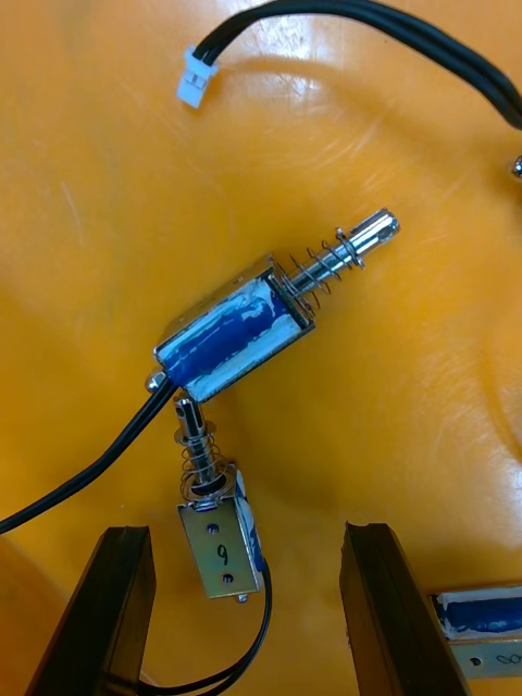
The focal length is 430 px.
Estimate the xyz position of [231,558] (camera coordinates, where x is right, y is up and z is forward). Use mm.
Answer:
(-5, -52, 99)

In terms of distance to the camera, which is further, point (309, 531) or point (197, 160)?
point (309, 531)

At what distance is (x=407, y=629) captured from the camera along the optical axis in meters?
0.072

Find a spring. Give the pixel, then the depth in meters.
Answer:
(200,457), 0.096 meters

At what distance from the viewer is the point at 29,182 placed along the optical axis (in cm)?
8.6

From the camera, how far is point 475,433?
0.336ft

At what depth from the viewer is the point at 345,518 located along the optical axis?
0.112 metres

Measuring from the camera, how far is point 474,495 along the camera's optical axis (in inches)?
4.28

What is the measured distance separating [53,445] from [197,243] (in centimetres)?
6.3

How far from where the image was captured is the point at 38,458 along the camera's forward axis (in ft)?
0.357

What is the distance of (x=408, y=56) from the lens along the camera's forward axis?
77mm

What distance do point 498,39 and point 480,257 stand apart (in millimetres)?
39

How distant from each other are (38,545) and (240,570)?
60mm

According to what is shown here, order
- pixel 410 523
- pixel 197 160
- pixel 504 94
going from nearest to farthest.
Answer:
pixel 504 94
pixel 197 160
pixel 410 523

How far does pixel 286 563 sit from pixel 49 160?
11.6 centimetres

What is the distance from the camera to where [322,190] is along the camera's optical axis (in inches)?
3.36

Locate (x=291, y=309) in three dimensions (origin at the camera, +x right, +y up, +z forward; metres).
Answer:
(0.008, 0.005, 0.081)
